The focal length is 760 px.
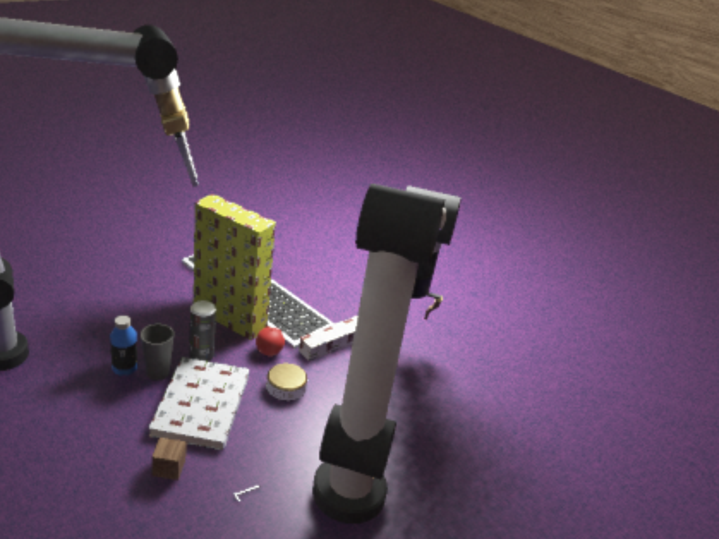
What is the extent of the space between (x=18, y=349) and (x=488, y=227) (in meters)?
1.374

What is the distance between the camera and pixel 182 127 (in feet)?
4.613

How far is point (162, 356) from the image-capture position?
1.518m

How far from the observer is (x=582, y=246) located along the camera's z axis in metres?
2.282

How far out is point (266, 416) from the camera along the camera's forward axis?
1517 mm

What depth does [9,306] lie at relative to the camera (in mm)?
1476

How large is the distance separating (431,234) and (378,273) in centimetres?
10.9

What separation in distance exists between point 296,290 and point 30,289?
64.1cm

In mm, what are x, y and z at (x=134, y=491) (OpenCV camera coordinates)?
(-395, 391, 1316)

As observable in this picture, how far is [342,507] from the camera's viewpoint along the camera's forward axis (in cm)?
131.3

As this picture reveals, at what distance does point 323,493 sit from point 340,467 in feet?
0.221

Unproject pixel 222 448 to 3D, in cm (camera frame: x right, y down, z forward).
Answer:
(-26.0, 33.9, 142.6)

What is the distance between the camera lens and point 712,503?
1.494 metres

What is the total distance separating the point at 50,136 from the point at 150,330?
4.065 ft

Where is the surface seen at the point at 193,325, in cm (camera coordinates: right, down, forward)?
(-34.9, 11.7, 156.8)

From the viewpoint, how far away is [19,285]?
1761mm

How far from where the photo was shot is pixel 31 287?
1761mm
